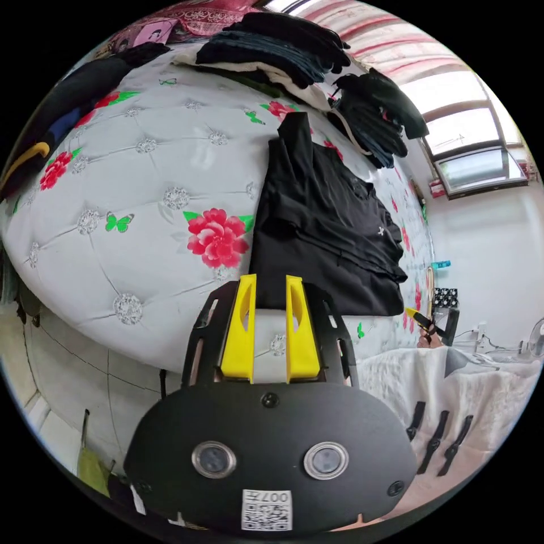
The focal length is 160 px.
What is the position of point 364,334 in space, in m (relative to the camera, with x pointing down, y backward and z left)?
(0.142, -0.351, -0.228)

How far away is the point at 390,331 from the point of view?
451mm

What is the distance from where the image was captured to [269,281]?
227 millimetres

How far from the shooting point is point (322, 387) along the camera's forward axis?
5.0 centimetres

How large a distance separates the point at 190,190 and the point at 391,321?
0.653 metres

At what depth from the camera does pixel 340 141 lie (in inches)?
17.10

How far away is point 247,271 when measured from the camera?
0.712ft

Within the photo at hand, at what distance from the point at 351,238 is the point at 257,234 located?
0.222m

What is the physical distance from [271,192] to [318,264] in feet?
0.491

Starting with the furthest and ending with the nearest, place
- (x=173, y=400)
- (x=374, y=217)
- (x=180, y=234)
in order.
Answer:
(x=374, y=217)
(x=180, y=234)
(x=173, y=400)

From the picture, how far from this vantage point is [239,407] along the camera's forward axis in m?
0.043

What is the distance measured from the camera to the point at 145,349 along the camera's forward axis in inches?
5.44

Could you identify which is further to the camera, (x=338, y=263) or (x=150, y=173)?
(x=338, y=263)

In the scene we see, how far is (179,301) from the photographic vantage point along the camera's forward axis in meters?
0.167

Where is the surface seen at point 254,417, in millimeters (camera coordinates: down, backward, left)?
(46, -41, 7)

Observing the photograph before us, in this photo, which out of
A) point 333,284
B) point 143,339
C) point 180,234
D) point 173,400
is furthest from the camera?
point 333,284

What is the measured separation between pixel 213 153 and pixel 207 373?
292mm

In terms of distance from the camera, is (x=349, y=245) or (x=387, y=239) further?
(x=387, y=239)

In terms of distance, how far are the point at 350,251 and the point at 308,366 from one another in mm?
319

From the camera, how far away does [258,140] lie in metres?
0.250

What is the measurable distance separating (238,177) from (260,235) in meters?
0.106

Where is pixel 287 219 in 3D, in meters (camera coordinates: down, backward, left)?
(-0.092, -0.242, -0.020)

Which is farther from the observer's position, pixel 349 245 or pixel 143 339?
pixel 349 245
